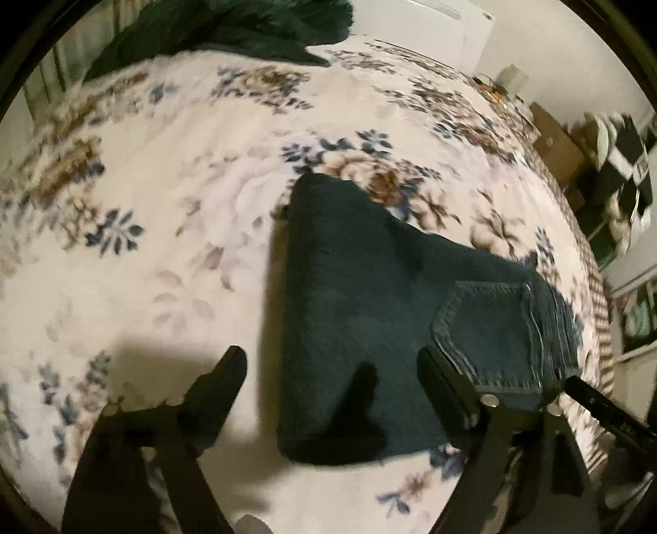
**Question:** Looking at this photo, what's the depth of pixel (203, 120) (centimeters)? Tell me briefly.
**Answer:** Relative to the camera, pixel (203, 120) sits at a depth of 25.9 cm.

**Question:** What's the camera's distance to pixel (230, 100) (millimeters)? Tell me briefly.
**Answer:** Pixel (230, 100) is at a depth of 287 mm.

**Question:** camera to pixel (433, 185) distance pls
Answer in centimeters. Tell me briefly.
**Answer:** The camera sees pixel (433, 185) at a depth of 27.9 cm.

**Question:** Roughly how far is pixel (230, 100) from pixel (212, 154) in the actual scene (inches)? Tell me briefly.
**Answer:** As the crow flies, pixel (230, 100) to pixel (212, 154) is 5.4 in.

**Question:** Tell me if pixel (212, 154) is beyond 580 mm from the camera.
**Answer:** no

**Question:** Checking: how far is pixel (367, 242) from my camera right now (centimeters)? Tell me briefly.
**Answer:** The depth of pixel (367, 242) is 17.7 cm.

